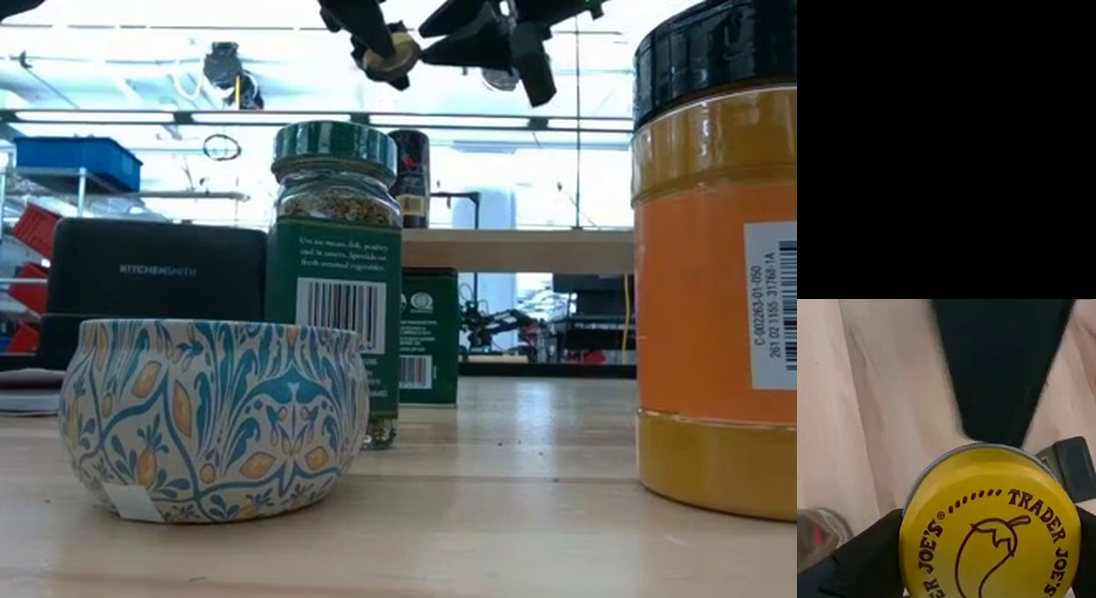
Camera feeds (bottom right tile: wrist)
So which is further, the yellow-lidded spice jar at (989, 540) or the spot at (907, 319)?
Farther: the spot at (907, 319)

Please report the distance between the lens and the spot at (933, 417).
It's about 39.8cm away.

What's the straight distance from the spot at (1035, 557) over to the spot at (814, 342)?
Straight line: 22.8cm.

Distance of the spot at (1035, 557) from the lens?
The camera is 8.5cm from the spot at (1035, 557).

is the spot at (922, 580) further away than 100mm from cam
nope

